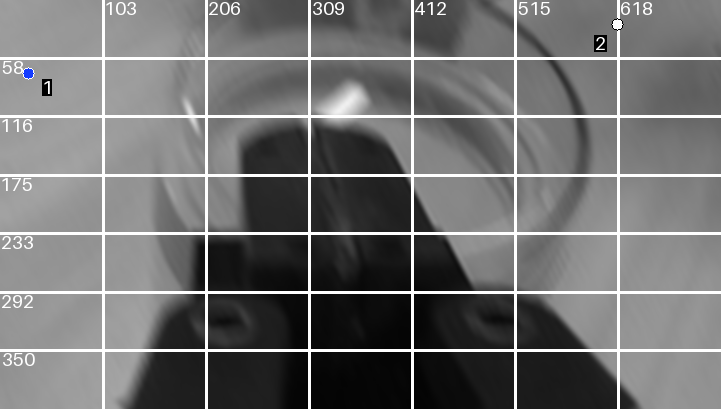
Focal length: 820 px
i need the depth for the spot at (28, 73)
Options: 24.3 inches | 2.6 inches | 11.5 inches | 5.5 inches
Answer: 11.5 inches
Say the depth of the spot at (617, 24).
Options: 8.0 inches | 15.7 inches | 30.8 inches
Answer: 15.7 inches
